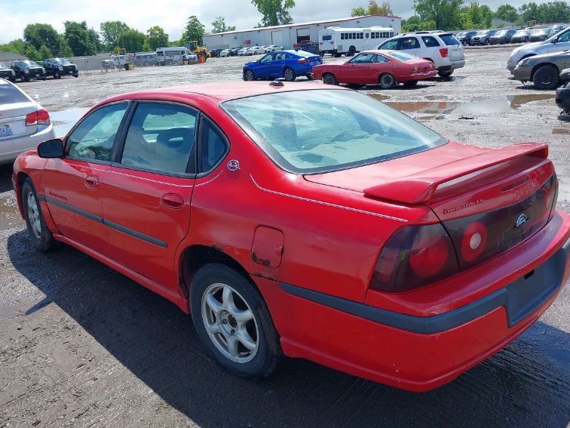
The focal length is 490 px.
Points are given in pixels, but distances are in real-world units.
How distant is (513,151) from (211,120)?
1.64m

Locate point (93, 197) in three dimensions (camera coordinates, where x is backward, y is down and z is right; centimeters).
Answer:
(-364, -12, -142)

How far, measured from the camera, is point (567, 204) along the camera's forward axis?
5195mm

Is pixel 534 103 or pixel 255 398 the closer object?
pixel 255 398

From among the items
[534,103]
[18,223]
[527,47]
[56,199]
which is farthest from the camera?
[527,47]

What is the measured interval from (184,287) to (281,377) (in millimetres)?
797

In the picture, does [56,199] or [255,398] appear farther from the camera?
[56,199]

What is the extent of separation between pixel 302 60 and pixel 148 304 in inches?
799

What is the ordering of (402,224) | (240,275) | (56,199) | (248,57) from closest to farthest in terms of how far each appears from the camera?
1. (402,224)
2. (240,275)
3. (56,199)
4. (248,57)

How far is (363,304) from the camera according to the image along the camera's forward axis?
2.06m

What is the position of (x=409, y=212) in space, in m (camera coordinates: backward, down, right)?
(-2.00, -0.01, 0.50)

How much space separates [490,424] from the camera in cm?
237

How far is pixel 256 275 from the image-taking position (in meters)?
2.42

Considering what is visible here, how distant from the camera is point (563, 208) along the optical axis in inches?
200

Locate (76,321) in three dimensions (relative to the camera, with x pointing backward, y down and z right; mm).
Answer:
(-3566, 778, -1516)

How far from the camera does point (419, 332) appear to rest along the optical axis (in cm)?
194

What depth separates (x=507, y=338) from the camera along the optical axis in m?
2.24

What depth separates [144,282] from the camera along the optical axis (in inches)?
133

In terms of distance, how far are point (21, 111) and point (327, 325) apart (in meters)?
7.06

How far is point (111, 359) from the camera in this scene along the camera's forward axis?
3081 mm

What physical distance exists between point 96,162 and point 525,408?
318 cm

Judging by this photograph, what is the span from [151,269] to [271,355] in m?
1.11

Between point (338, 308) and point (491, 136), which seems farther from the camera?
point (491, 136)
